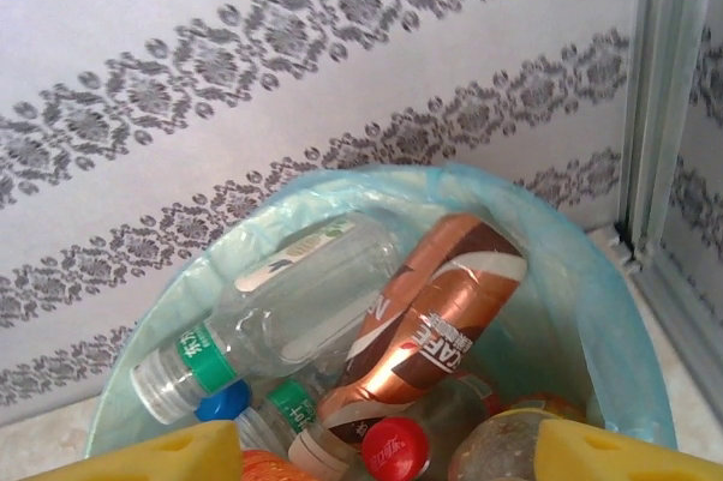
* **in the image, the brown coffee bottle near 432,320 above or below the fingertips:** above
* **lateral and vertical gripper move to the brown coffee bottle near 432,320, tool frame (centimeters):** right by 2.4; down by 5.8
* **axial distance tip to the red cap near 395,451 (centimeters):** 8.7
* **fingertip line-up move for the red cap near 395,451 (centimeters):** right by 0.5; down by 9.7
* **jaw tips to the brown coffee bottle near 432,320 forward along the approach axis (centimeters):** 13.5
